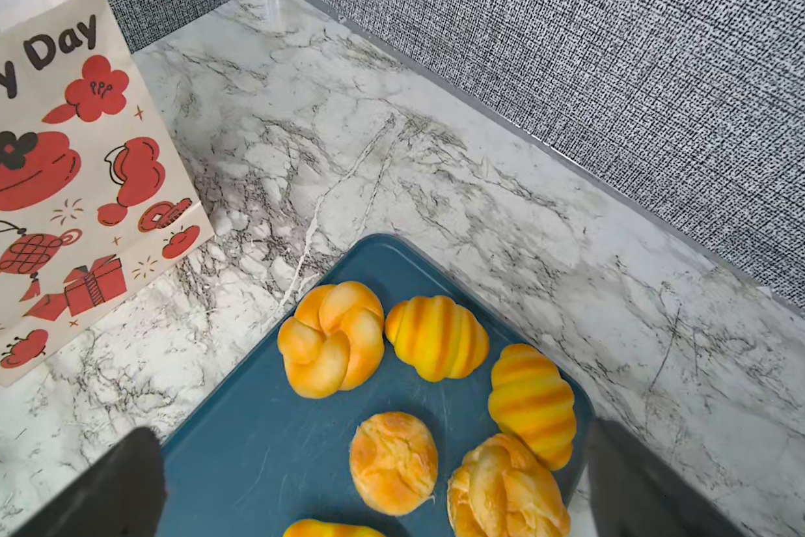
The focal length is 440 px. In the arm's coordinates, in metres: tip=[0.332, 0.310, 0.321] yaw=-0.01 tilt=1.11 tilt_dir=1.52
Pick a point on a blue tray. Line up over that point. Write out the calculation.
Blue tray: at (257, 471)
Going straight down, the gripper lands at: (346, 526)
Offset right in the picture ≈ -0.072 m
Offset up in the picture ≈ 0.034 m
Picture right, in the arm's axes = (cos(yaw), sin(yaw)) = (cos(-0.01), sin(-0.01)) = (1.000, -0.010)
Picture up, in the arm's axes = (-sin(yaw), cos(yaw)) = (0.010, 1.000)
Move = offset right * picture right + offset up * picture up = -0.072 * (1.000, -0.010) + 0.034 * (0.010, 1.000) = (-0.072, 0.035) m
New position = tip + move = (0.332, 0.310) + (-0.072, 0.035) = (0.260, 0.345) m
Length of the move = sqrt((-0.072)^2 + 0.035^2) = 0.080 m
Lined up before the move (within 0.02 m)? 0.080 >= 0.02, so no
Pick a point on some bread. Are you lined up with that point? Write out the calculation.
Bread: at (504, 504)
Going straight down, the gripper lands at: (346, 526)
Offset right in the picture ≈ 0.111 m
Offset up in the picture ≈ 0.012 m
Picture right, in the arm's axes = (cos(yaw), sin(yaw)) = (cos(-0.01), sin(-0.01)) = (1.000, -0.010)
Picture up, in the arm's axes = (-sin(yaw), cos(yaw)) = (0.010, 1.000)
Move = offset right * picture right + offset up * picture up = 0.111 * (1.000, -0.010) + 0.012 * (0.010, 1.000) = (0.111, 0.011) m
New position = tip + move = (0.332, 0.310) + (0.111, 0.011) = (0.443, 0.321) m
Length of the move = sqrt(0.111^2 + 0.011^2) = 0.112 m
Lined up (within 0.02 m)? 0.112 >= 0.02, so no
